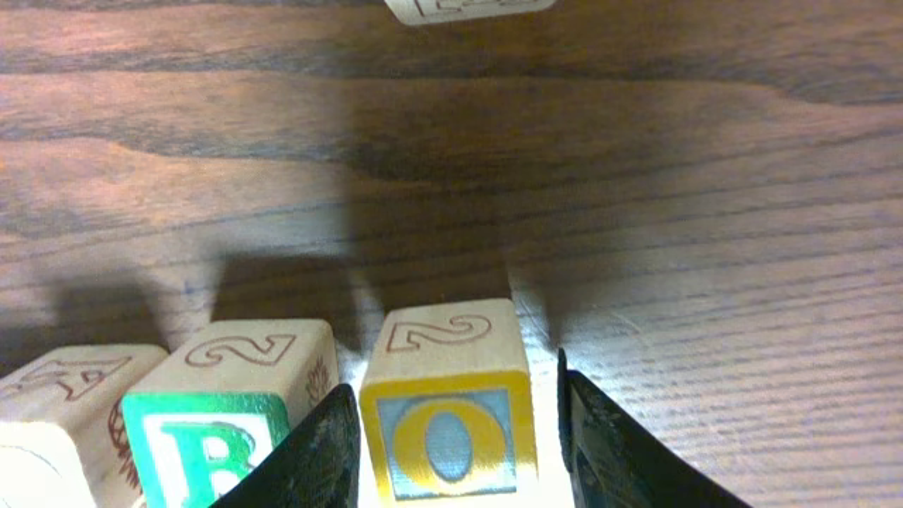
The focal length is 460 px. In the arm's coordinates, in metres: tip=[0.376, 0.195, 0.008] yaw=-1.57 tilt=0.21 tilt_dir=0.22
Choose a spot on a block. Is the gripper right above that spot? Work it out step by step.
Block: pixel (446, 407)
Spot straight below the gripper: (446, 419)
Offset right in the picture ≈ 0.001 m
Offset up in the picture ≈ 0.011 m
Picture right, in the arm's axes = (cos(yaw), sin(yaw)) = (cos(-1.57), sin(-1.57)) = (0.001, -1.000)
Picture up, in the arm's axes = (-sin(yaw), cos(yaw)) = (1.000, 0.001)
Move = offset right × picture right + offset up × picture up = 0.001 × (0.001, -1.000) + 0.011 × (1.000, 0.001) = (0.011, -0.001) m
Goal = tip + move = (0.376, 0.195) + (0.011, -0.001) = (0.387, 0.194) m
Length of the move = √(0.011² + (-0.001)²) = 0.011 m
Lined up (within 0.02 m)? 0.011 < 0.02, so yes
